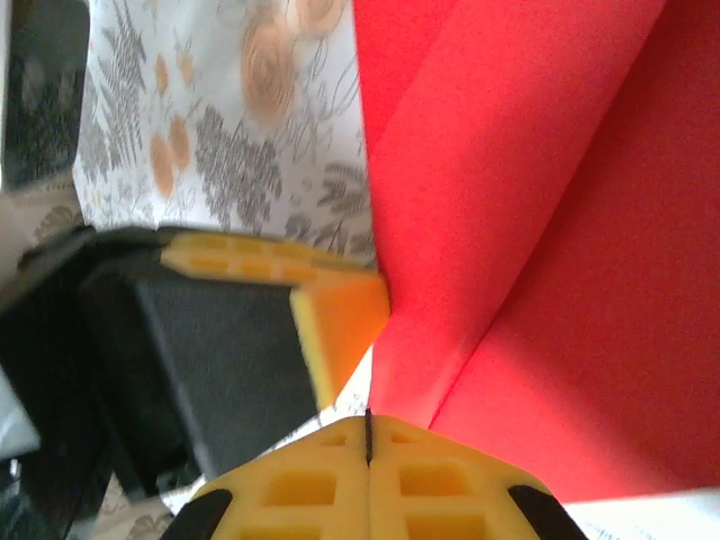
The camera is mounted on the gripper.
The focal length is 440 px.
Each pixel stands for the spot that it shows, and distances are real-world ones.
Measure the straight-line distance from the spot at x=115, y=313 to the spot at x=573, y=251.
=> 9.9 cm
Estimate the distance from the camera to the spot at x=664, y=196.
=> 7.4 cm
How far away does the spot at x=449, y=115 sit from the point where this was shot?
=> 10.3 cm
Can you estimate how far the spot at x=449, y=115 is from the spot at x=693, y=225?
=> 5.5 cm
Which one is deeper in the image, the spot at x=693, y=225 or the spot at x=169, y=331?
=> the spot at x=169, y=331
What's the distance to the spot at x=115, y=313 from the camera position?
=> 9.7 cm
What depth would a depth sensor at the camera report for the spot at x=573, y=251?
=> 8.9 cm
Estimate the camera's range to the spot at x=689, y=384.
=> 7.7 cm
